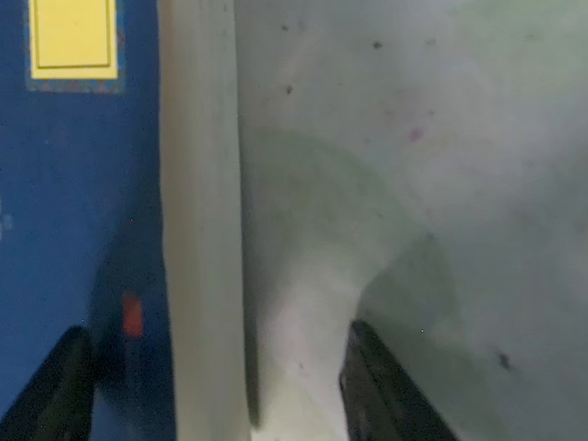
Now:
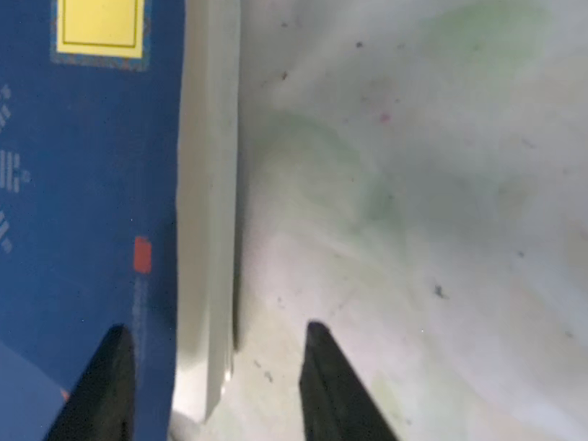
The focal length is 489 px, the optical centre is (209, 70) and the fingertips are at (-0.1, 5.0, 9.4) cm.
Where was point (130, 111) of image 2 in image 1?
[108, 142]
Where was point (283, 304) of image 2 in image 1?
[306, 371]
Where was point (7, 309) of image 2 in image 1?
out of view
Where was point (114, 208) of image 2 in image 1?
[98, 257]
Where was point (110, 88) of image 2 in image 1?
[87, 116]
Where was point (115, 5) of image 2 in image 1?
[86, 19]
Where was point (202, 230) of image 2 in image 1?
[193, 284]
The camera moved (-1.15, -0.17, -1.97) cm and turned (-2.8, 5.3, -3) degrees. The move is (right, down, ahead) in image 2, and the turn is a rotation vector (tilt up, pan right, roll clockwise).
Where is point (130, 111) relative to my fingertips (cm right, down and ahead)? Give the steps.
Match in image 1: (108, 142)
Lens distortion: small
With the camera's turn undone = (108, 142) rotated by (2.8, -5.3, 3) degrees = (57, 113)
Shift in x = 57 − 130 = -73 px
Pixels from centre = 57 − 209 = -152 px
Depth = (focal length × move right − pixels from centre × move ahead) / shift = (489 × (-1.15) − (-152) × (-1.97)) / (-73) = (-562.35 − 299.44) / (-73) = -861.79 / (-73) = 11.8 cm
Right of the camera = (x − centre x) × depth / focal length = (130 − 209) × 11.8 / 489 = -1.9 cm
Down from the camera = (y − centre y) × depth / focal length = (111 − 70) × 11.8 / 489 = 1.0 cm
Offset = (right, down, depth) − fingertips = (-1.9, 1.0, 11.8) − (-0.1, 5.0, 9.4) = (-1.8, -4.0, 2.4) cm
Between the fingers? no
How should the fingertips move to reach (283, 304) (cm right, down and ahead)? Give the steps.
Match in image 1: (306, 371)
Lens distortion: small
With the camera's turn undone = (306, 371) rotated by (2.8, -5.3, 3) degrees = (243, 339)
Shift in x = 243 − 283 = -40 px
Pixels from centre = 243 − 209 = 34 px
Depth = (focal length × move right − pixels from centre × move ahead) / shift = (489 × (-1.15) − 34 × (-1.97)) / (-40) = (-562.35 − (-66.98)) / (-40) = -495.37 / (-40) = 12.4 cm
Right of the camera ≈ 1.9 cm
Down from the camera ≈ 5.5 cm
Offset = (right, down, depth) − fingertips = (1.9, 5.5, 12.4) − (-0.1, 5.0, 9.4) = (2.0, 0.5, 3.0) cm
Between the fingers? no
